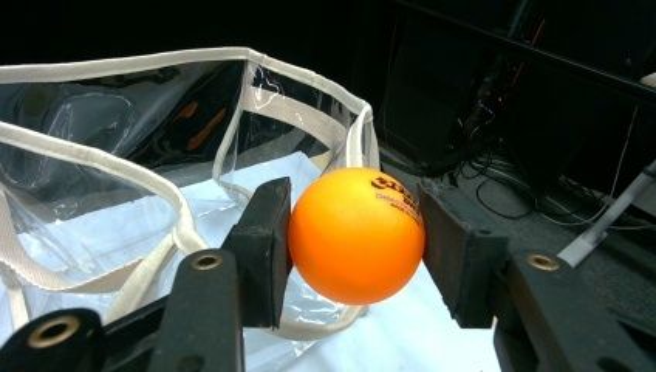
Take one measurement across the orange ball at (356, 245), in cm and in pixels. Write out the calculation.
True size ≈ 3.7 cm
Edges: (356, 168), (356, 304)
Size in the image = 304 - 168 = 136 px
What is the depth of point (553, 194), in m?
1.641
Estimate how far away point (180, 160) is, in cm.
34.5
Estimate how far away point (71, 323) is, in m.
0.055
